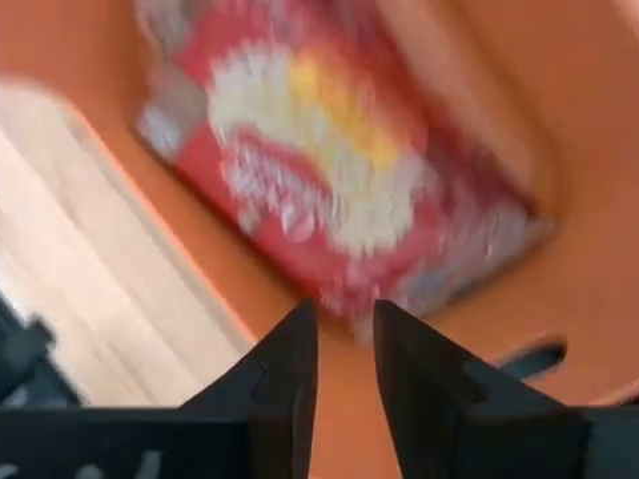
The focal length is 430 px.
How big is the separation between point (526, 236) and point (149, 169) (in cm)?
19.4

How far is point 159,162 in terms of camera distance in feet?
0.729

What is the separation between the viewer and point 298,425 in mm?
71

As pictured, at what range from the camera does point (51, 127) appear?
29.1cm

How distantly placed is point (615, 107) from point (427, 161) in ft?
0.257

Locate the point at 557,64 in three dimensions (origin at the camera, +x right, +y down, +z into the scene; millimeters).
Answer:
(93, -69, 171)

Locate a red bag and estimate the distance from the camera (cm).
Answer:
(325,173), 21.9 cm

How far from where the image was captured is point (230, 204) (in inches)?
9.27

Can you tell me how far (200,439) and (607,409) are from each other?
34mm

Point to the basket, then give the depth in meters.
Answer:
[631, 266], 0.171 meters

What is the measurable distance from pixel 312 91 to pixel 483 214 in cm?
10.5

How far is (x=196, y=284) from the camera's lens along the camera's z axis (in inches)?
11.64

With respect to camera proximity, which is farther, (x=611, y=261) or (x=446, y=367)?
(x=611, y=261)

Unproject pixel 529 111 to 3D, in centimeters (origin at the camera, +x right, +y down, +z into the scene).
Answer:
(10.4, -6.4, 21.6)

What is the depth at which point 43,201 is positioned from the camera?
0.308 m

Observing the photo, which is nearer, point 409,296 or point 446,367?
point 446,367

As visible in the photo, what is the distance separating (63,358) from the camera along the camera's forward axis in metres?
0.342

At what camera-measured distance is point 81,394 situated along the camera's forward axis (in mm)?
347

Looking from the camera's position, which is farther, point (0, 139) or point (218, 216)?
point (0, 139)
